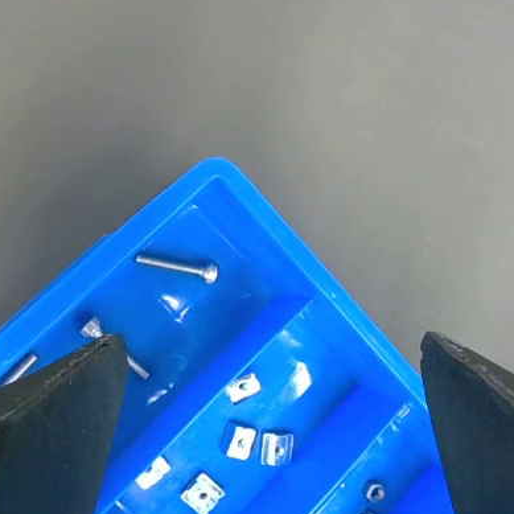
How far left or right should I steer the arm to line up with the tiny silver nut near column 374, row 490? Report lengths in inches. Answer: right 2.8 in
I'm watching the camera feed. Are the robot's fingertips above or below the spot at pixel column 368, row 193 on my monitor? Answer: below
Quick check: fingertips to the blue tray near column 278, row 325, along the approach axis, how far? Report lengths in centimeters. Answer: 8.1 cm
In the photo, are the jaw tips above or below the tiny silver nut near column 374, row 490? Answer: above
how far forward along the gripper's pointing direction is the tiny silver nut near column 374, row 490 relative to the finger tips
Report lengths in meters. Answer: 0.035 m
